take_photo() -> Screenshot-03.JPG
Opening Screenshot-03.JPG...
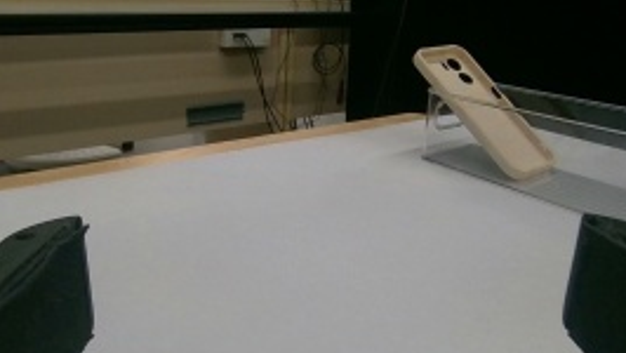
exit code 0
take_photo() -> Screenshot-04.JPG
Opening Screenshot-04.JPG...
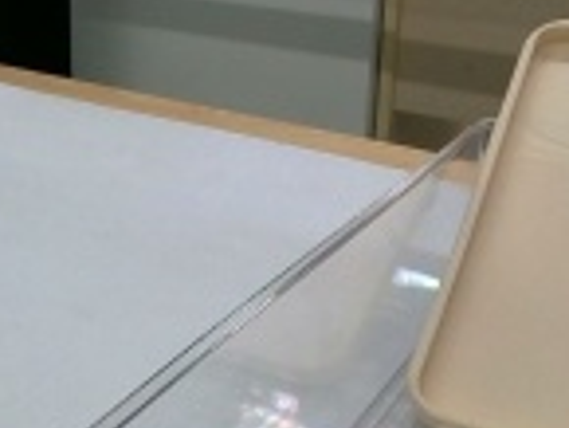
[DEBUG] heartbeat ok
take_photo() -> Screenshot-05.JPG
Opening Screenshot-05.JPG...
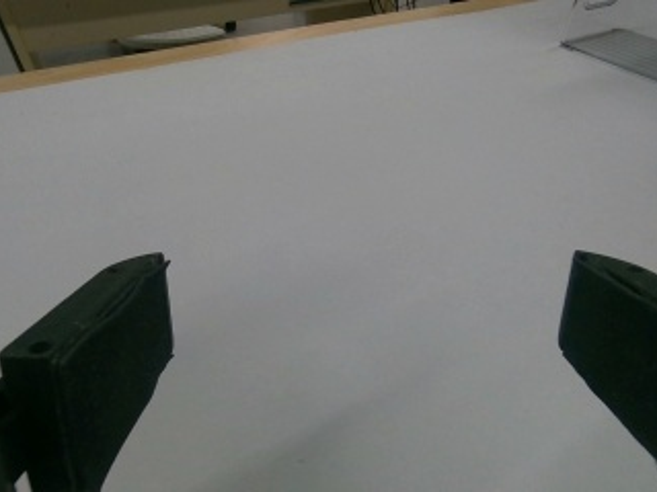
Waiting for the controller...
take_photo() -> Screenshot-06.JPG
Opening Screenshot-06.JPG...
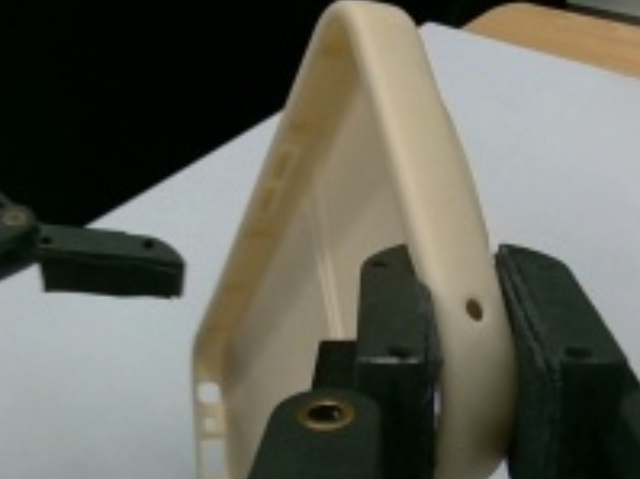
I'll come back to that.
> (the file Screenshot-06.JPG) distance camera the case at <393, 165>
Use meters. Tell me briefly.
Roughly 0.106 m.
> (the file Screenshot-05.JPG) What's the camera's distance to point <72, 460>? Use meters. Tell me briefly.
Maybe 0.060 m.
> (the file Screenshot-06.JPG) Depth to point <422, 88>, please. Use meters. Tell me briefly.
0.119 m.
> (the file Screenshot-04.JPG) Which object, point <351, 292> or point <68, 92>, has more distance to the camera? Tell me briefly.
point <68, 92>
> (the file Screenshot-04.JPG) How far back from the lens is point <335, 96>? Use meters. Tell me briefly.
Somewhere near 1.656 m.
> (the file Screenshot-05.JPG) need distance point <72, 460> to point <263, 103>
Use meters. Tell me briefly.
Around 0.291 m, point to point.
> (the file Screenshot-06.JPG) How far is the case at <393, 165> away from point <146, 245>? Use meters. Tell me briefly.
Estimated: 0.126 m.
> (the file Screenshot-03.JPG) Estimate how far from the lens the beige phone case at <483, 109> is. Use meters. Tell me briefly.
0.518 m or so.
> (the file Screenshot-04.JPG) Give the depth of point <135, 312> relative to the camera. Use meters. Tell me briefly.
Estimated at 0.329 m.
